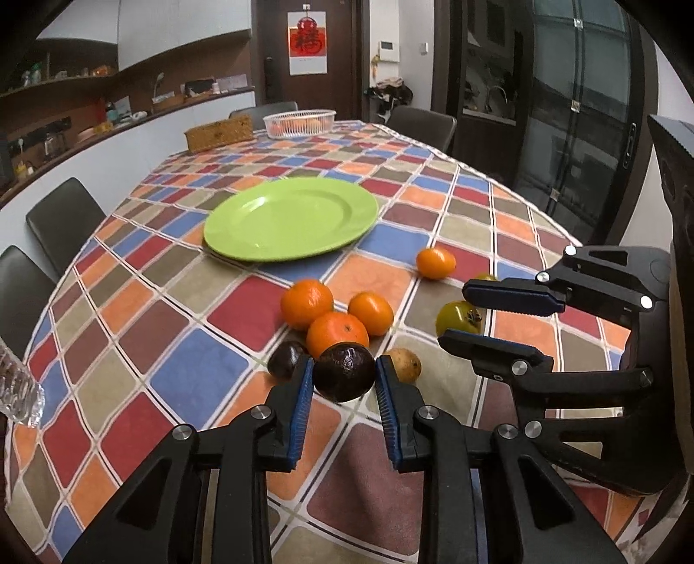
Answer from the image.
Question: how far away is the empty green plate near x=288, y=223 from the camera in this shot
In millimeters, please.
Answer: about 317 millimeters

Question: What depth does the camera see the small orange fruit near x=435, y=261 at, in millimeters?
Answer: about 229 millimeters

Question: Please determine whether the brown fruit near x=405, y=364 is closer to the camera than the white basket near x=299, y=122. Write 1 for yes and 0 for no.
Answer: 1

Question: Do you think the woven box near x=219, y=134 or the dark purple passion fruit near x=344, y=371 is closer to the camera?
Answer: the dark purple passion fruit

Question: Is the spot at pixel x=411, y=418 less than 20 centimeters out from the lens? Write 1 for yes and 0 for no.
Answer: 1

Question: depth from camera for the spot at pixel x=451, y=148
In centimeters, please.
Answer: about 176.2 centimeters

